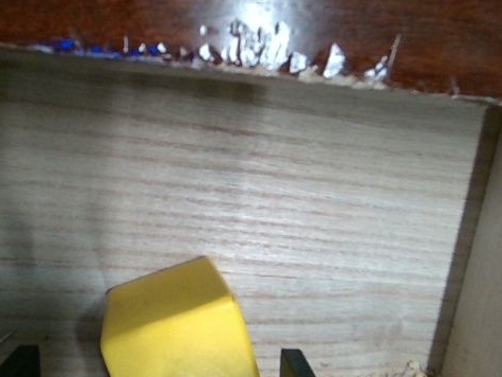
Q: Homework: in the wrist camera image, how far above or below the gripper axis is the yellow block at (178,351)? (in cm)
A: up by 1.4
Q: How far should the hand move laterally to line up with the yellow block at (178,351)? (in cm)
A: right by 0.6
